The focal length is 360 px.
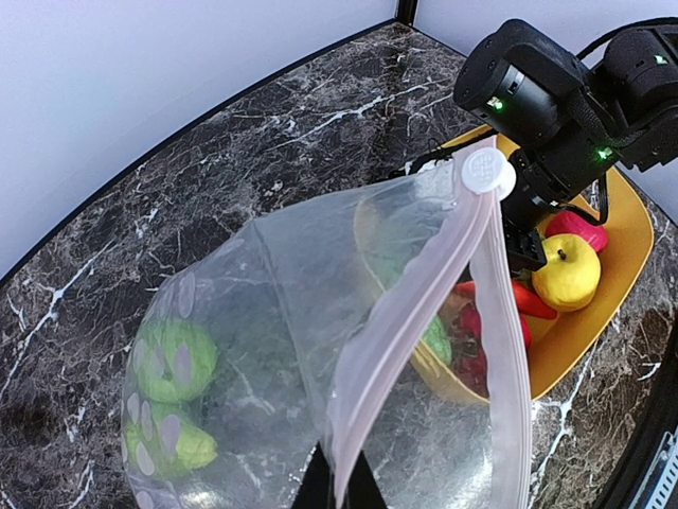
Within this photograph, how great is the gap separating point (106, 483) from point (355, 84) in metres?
0.615

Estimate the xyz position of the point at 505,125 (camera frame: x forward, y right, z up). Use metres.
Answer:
(0.195, 0.107, 0.079)

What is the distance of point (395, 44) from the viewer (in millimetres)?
581

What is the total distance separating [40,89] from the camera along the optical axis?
0.950ft

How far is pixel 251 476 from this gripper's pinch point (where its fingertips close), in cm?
25.8

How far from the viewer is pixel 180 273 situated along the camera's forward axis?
1.226ft

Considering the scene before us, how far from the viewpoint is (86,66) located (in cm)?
31.7

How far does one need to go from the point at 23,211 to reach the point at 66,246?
0.083 meters

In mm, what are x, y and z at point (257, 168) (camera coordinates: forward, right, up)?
(441, -90, 110)

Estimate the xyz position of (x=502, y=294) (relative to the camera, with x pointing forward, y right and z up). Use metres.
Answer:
(0.109, 0.056, -0.012)

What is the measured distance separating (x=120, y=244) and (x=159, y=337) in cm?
13.9

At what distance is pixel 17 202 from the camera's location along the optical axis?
34.5 centimetres

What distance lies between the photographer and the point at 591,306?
286 millimetres

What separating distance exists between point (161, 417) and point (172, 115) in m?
0.398

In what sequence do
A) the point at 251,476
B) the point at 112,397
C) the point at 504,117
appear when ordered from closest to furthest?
the point at 504,117 < the point at 251,476 < the point at 112,397

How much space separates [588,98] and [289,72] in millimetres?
473

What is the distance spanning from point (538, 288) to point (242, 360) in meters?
0.293

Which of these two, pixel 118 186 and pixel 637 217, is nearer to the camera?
pixel 637 217

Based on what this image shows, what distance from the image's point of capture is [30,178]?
0.344 meters

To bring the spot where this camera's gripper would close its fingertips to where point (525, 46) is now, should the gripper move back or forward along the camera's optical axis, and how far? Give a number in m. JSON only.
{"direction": "forward", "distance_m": 0.063}

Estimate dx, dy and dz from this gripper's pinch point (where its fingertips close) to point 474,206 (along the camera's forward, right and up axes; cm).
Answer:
(1.5, 4.3, 7.0)

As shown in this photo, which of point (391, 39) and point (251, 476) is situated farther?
point (391, 39)

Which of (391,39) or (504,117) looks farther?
(391,39)

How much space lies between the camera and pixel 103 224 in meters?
0.401

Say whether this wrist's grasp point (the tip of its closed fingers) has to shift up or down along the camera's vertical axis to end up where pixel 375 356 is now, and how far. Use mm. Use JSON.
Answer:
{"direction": "up", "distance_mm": 30}

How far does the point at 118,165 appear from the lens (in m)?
0.446

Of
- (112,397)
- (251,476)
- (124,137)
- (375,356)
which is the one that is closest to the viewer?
(375,356)
